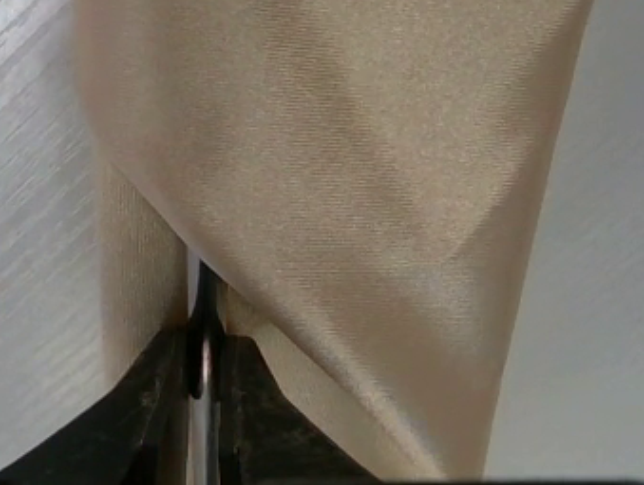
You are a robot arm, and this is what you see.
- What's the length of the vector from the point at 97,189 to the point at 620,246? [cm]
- 11.4 cm
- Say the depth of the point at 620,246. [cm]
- 17.2 cm
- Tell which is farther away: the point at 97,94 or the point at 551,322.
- The point at 551,322
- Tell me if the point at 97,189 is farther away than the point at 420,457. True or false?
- False
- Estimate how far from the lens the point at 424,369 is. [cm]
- 17.4 cm
